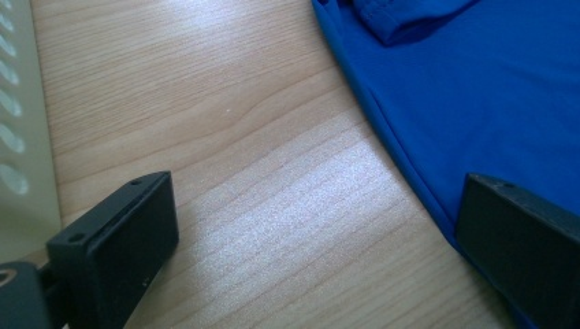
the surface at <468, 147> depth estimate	11 cm
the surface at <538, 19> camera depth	15 cm
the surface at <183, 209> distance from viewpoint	10 cm
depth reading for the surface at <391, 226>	10 cm
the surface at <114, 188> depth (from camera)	11 cm
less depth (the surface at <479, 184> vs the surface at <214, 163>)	The surface at <479, 184>
